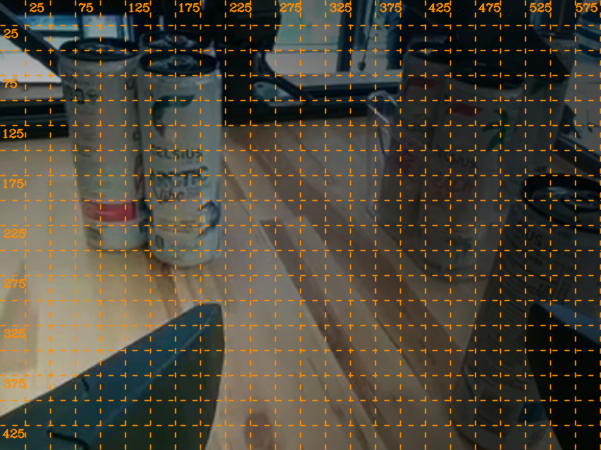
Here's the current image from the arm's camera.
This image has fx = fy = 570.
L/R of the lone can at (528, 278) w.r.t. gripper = right
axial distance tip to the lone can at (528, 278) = 143 millimeters
